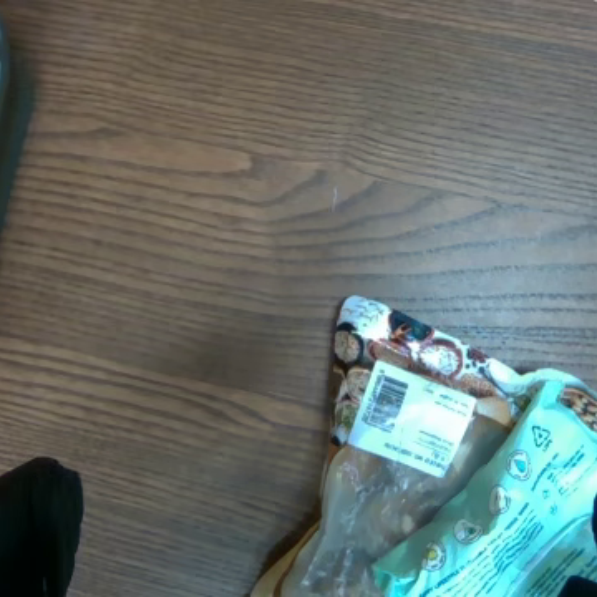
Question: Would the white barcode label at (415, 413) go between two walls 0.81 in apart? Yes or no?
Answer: no

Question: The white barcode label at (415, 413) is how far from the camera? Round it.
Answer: Maybe 9 in.

